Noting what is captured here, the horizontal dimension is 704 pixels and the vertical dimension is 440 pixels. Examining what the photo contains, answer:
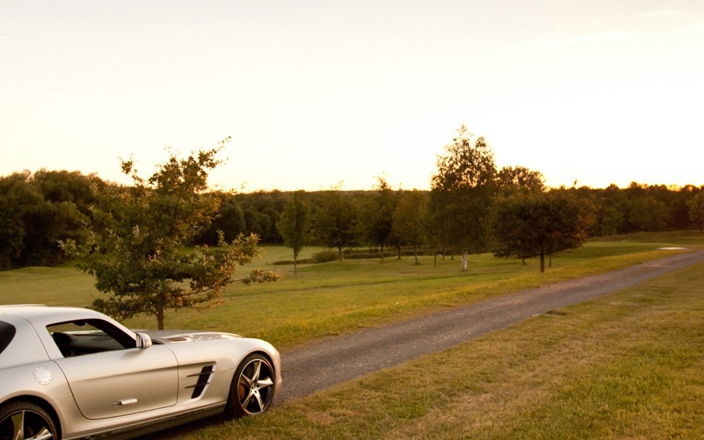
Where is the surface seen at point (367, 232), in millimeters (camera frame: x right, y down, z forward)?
(1522, 1347, 67123)

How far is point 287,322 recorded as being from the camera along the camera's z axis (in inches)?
718

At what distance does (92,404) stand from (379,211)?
6222 centimetres

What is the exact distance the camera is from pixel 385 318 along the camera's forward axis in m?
16.2

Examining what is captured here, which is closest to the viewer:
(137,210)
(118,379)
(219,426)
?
(118,379)

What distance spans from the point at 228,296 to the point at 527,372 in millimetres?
25736

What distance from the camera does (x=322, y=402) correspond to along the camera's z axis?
818 centimetres

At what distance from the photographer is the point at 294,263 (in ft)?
208

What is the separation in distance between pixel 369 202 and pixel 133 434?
62979mm

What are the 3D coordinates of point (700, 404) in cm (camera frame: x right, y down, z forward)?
(424, 225, 799)

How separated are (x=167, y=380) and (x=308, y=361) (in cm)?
485

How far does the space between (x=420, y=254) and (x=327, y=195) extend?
18057mm

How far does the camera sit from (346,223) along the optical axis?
67.7 m

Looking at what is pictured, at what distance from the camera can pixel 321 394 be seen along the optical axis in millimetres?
8664

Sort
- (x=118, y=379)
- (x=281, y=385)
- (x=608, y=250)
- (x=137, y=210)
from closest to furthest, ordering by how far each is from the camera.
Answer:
(x=118, y=379) < (x=281, y=385) < (x=137, y=210) < (x=608, y=250)

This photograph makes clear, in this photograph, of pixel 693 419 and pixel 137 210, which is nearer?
pixel 693 419

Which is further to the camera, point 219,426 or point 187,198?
point 187,198

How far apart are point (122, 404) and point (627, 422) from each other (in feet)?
17.7

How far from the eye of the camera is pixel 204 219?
43.7ft

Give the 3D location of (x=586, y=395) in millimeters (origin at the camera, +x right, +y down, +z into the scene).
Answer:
(3015, 2268, 8387)

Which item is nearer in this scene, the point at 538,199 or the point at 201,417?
the point at 201,417

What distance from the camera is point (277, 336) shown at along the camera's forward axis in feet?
44.1

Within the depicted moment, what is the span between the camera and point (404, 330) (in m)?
14.4
